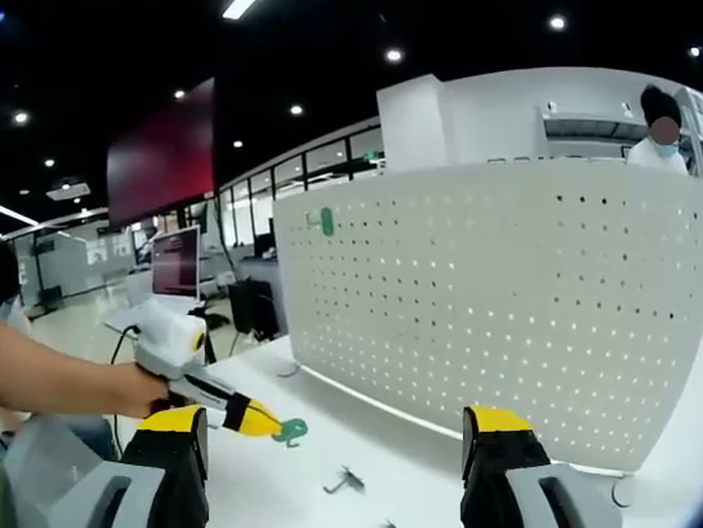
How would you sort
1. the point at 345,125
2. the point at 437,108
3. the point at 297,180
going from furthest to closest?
1. the point at 297,180
2. the point at 345,125
3. the point at 437,108

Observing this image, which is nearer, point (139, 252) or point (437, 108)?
point (437, 108)

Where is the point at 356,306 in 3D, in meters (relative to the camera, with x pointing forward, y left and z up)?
(0.429, -0.007, -0.067)

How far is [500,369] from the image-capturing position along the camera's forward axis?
27.9 centimetres

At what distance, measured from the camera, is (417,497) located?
0.23m

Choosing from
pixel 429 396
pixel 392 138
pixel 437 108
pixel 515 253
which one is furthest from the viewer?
pixel 392 138

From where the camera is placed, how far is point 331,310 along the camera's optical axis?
0.47 m

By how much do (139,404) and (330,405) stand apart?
0.33 metres

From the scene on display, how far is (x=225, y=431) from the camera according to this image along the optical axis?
36.1 centimetres

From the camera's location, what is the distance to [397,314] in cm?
37.6

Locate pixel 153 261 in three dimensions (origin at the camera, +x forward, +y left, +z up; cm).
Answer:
(86.8, 76.7, 2.4)

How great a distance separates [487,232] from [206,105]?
0.72 m

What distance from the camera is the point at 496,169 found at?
25.0cm

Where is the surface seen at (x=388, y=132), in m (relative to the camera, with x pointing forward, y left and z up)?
(2.721, -0.413, 1.424)

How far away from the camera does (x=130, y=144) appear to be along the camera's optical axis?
0.66 metres

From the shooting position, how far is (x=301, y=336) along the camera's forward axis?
555mm

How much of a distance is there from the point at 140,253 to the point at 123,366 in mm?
5091

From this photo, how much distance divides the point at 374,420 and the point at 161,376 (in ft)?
1.07

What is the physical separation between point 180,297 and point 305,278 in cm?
54.9

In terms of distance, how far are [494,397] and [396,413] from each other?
0.592ft

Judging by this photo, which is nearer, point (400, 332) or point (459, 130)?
point (400, 332)

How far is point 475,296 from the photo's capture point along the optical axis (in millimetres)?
294

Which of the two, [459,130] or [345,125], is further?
[345,125]
